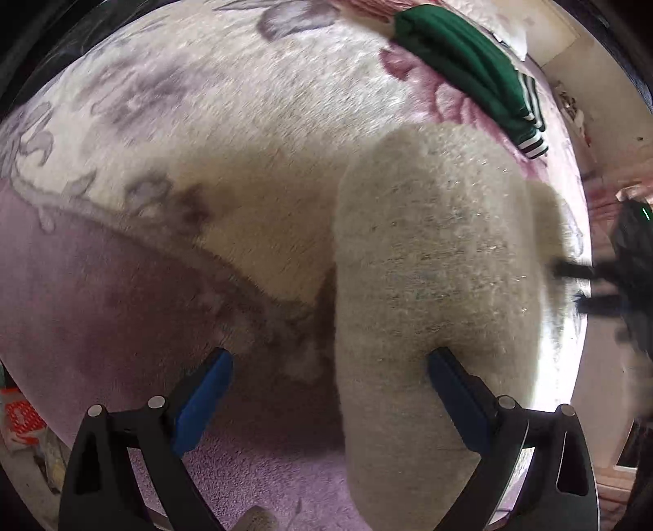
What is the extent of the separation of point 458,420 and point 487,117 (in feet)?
1.61

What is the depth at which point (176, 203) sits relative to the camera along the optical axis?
0.17 meters

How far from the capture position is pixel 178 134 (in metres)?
0.17

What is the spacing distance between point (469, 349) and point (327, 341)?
115 millimetres

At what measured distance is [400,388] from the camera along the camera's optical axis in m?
0.11

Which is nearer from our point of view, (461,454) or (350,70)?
(461,454)

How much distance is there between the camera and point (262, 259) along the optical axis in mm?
185

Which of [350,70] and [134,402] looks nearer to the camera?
[134,402]

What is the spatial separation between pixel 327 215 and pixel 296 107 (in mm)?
120

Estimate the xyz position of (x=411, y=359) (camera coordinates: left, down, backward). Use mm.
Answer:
(-41, 40, -110)

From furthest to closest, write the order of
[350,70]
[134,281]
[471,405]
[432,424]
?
[350,70]
[134,281]
[432,424]
[471,405]

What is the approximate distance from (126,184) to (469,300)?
0.838ft

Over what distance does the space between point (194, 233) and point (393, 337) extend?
15.5cm

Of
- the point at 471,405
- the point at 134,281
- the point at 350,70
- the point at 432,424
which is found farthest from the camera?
the point at 350,70

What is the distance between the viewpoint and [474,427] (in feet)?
0.21

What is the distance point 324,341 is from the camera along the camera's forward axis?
0.634ft

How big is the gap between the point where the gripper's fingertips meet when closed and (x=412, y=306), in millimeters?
49

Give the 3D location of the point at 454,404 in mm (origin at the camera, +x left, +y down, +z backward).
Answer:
(-50, 51, -80)

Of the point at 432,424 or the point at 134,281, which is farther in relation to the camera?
the point at 134,281

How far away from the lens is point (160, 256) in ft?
0.52

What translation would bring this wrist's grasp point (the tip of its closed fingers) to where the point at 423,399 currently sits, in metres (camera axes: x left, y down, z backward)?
(-0.047, 0.025, 0.027)

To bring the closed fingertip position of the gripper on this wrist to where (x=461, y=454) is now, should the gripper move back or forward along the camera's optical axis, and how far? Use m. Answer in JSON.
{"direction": "back", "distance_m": 0.044}

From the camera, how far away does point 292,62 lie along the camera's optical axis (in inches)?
8.44

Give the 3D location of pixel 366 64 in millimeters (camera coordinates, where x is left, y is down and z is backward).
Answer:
(-54, -283, -246)

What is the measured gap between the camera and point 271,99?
0.20 meters

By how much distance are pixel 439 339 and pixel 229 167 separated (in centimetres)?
19.5

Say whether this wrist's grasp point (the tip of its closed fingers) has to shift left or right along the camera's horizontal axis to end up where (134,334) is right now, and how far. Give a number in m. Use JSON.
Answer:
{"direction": "left", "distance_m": 0.142}
